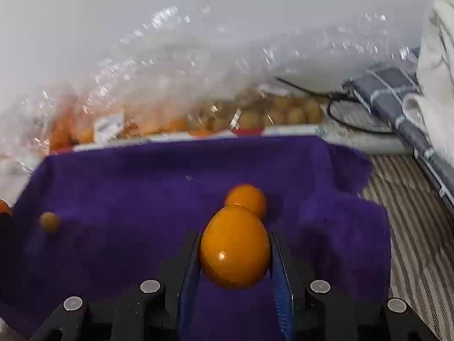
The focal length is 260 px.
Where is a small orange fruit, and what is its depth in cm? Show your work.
Pixel: (246, 199)
Edge pixels: (229, 192), (266, 206)
Apparent span = sqrt((266 - 229)^2 + (206 - 192)^2) = 40 px
True span ≈ 2.9 cm
Depth = focal length * true span / apparent span = 260 * 2.9 / 40 = 18.9 cm
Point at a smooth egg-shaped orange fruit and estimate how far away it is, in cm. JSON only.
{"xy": [234, 251], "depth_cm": 9.9}
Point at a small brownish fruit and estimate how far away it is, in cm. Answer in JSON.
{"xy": [49, 222], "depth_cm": 20.7}
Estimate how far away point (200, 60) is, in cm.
29.5
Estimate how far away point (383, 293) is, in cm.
12.0
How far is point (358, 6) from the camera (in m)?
0.258
